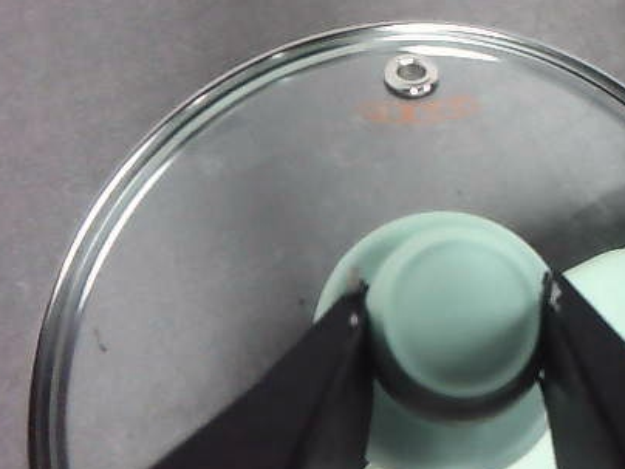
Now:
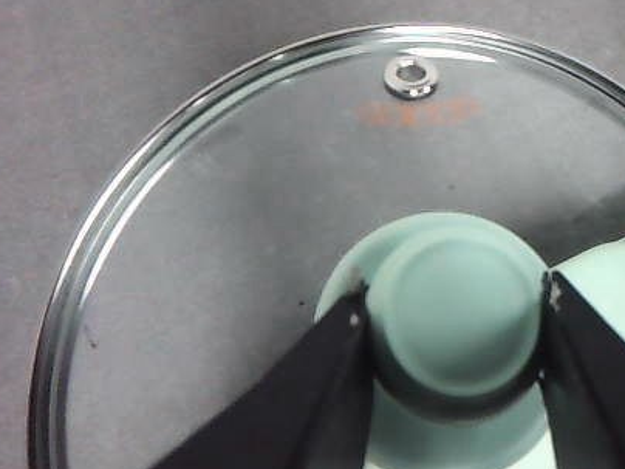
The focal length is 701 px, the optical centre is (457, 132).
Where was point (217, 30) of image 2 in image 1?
[227, 36]
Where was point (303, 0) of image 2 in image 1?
[313, 7]
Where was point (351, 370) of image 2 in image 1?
on the gripper
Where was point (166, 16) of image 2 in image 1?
[177, 22]
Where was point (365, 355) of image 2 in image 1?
on the gripper
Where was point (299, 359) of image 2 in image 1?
on the gripper
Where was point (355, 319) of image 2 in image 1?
on the gripper
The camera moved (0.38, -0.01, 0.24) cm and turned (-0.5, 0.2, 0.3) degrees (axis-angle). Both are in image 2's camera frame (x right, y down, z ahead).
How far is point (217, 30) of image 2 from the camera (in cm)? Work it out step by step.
Same point in image 1: (227, 36)
Lens distortion: small
With the camera's turn undone = (227, 36) rotated by (0.5, -0.2, -0.3) degrees = (223, 31)
Parallax in x = 223 - 217 = 6 px, too small to triangulate
Depth by eye: about 49.8 cm
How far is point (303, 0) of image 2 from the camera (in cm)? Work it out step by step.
Same point in image 1: (313, 7)
Lens distortion: small
With the camera's turn undone = (313, 7) rotated by (0.5, -0.2, -0.3) degrees = (310, 1)
Parallax in x = 310 - 303 = 7 px, too small to triangulate
Depth by eye: about 51.4 cm
